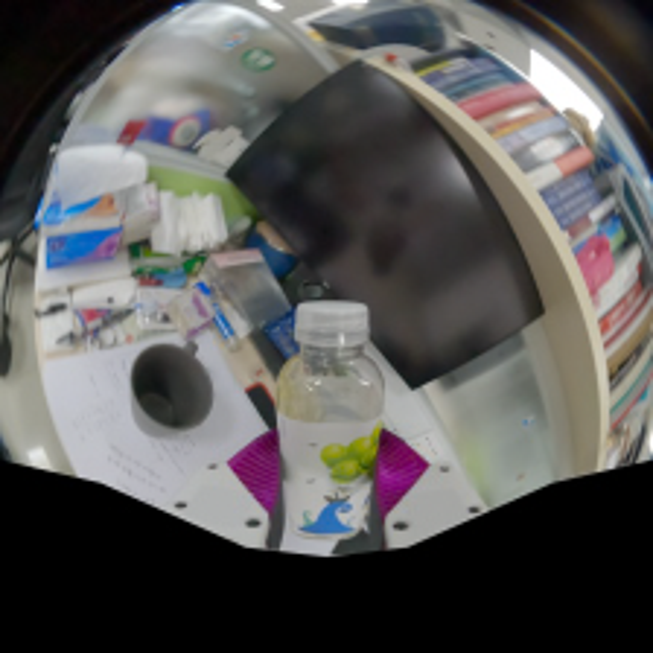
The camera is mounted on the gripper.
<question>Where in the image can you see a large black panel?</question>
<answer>365,190</answer>
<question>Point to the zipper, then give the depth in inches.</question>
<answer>Not in view</answer>
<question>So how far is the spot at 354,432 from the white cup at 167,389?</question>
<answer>10.0 inches</answer>
